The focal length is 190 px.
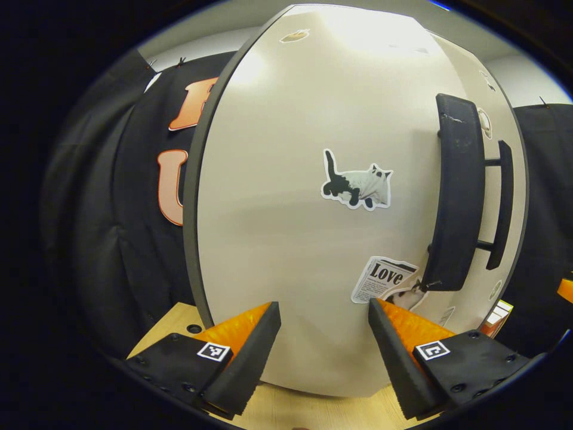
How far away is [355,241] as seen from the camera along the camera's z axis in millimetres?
146

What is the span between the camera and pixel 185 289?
28.79 inches

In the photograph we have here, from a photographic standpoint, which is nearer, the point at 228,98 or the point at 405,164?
the point at 405,164

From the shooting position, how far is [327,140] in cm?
14.5

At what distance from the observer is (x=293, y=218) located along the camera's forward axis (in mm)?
159

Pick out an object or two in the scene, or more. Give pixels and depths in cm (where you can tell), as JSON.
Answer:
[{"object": "black-and-white cat sticker", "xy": [357, 186], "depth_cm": 14.1}, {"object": "long black bar handle", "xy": [457, 190]}, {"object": "tall cream-white shoe cabinet", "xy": [313, 239], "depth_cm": 15.6}, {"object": "pale wooden tabletop", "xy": [301, 411]}]

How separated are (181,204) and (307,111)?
66.5cm

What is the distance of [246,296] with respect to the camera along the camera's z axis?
0.182m

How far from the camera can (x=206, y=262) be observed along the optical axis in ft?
0.630

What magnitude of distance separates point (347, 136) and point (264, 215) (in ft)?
0.340

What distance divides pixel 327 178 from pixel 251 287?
139mm

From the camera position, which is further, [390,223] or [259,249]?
[259,249]

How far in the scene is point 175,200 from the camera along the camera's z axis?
65.8 cm

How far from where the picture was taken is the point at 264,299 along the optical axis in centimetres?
17.6

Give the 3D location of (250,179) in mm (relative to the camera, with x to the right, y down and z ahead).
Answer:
(-33, -36, 167)

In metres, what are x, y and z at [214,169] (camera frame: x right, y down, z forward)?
(-0.074, -0.051, 0.178)

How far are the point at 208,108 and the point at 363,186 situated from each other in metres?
0.196
